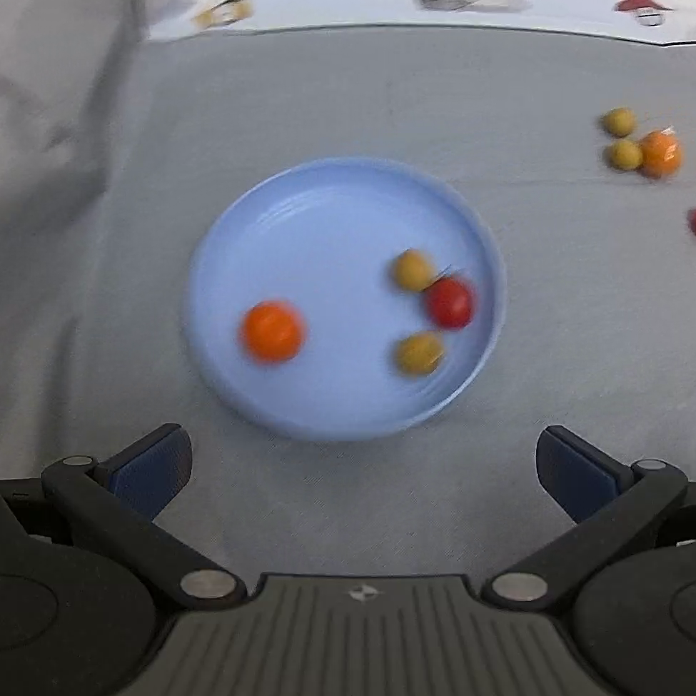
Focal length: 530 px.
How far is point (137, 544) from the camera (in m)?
0.067
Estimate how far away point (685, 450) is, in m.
0.290
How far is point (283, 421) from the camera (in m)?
0.292
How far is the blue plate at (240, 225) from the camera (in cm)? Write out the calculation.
True span ≈ 19.7 cm
Opposite edges: (187, 300), (502, 300)
Span in the image = 502 − 187 = 315 px
Distance = focal length × true span ÷ span in the image = 530 × 19.7 ÷ 315 = 33.1 cm
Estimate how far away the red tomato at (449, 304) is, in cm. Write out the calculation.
True span ≈ 3.4 cm
Opposite edges: (446, 276), (453, 331)
Span in the image = √((453 − 446)² + (331 − 276)²) = 55 px
Distance = focal length × true span ÷ span in the image = 530 × 3.4 ÷ 55 = 32.8 cm
